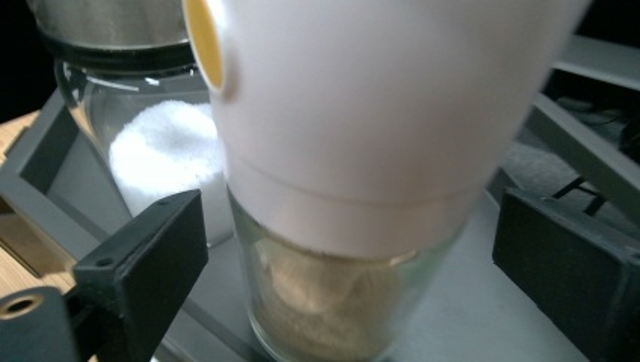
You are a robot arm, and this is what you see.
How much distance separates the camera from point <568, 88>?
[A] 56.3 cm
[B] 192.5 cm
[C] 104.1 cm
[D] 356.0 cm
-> [B] 192.5 cm
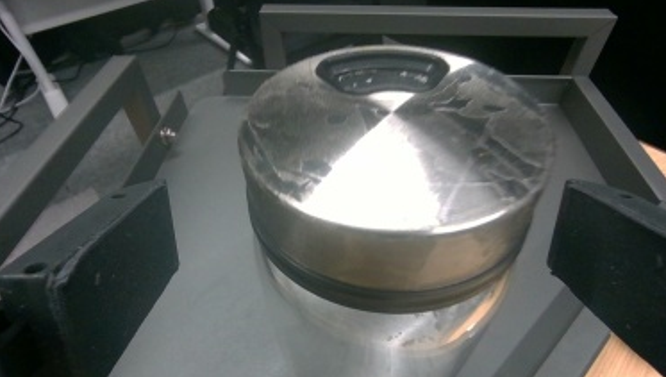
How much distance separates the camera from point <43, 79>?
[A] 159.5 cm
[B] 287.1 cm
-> [A] 159.5 cm
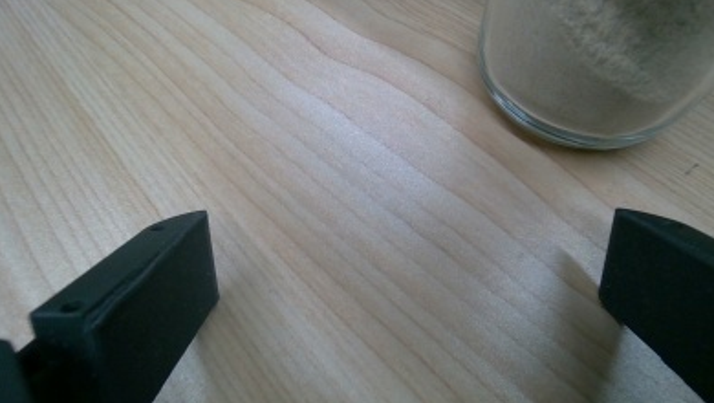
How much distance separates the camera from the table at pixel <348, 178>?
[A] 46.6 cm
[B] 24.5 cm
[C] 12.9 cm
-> [C] 12.9 cm
